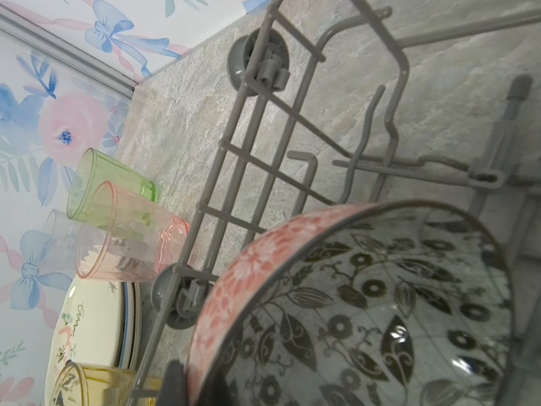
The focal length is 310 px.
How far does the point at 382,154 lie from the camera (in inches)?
7.71

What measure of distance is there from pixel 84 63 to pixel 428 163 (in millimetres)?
601

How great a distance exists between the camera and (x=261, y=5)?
0.348 metres

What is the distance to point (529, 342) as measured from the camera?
0.140 meters

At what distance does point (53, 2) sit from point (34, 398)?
67.2cm

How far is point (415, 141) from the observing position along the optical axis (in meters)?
0.186

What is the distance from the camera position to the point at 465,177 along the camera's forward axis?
0.166 metres

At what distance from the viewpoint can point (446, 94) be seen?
7.21 inches

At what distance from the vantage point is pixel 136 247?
239 mm

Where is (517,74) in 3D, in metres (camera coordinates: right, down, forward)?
(0.103, -0.053, 0.167)

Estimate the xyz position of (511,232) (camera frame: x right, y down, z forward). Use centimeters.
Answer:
(9.2, 1.1, 15.1)

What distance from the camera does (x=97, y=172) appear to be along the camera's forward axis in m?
0.302

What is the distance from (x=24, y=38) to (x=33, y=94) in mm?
89

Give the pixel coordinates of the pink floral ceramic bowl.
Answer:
(372, 346)

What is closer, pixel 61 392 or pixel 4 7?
pixel 61 392

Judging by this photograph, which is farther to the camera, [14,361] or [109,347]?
[14,361]

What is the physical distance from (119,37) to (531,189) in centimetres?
53.0

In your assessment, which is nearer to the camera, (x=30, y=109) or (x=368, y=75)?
(x=368, y=75)
